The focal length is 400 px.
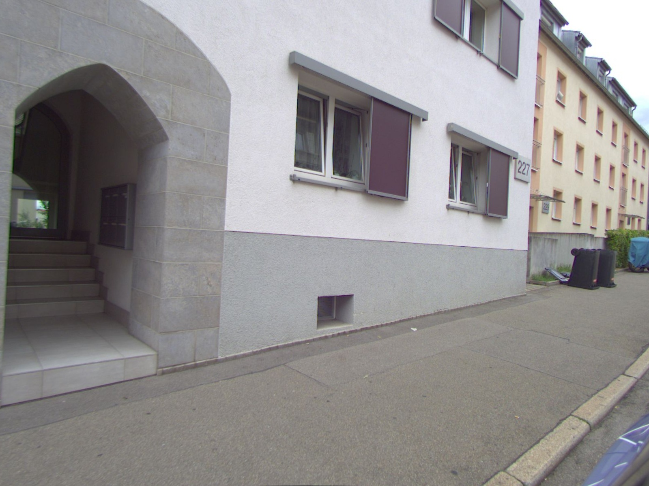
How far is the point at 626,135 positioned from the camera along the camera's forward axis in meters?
26.7

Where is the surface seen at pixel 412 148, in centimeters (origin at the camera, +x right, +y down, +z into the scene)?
(134, -141, 625)

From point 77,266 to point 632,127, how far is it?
3376 cm

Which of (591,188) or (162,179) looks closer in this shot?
(162,179)

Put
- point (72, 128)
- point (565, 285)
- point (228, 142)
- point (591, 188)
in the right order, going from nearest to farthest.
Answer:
point (228, 142)
point (72, 128)
point (565, 285)
point (591, 188)

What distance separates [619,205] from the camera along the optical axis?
26.3 m

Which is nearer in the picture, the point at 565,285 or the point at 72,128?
the point at 72,128

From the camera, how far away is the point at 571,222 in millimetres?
20332

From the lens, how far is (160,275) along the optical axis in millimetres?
3688

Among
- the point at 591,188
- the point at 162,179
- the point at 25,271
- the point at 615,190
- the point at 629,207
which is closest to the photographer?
the point at 162,179

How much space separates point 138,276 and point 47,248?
2678mm

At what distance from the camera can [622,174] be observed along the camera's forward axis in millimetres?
26487

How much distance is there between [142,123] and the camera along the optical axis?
376 centimetres

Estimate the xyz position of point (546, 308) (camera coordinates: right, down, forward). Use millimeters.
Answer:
(4192, 1183, 7791)

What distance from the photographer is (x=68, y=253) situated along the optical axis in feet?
19.2

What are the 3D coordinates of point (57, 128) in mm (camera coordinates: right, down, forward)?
(-4670, -1937, 6833)

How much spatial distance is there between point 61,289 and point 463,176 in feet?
24.2

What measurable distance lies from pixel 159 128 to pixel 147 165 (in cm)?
55

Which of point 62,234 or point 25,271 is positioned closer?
point 25,271

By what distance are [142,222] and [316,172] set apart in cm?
224

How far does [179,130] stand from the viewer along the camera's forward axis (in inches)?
145

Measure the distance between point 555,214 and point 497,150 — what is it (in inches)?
515

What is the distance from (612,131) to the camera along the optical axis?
24.6 metres
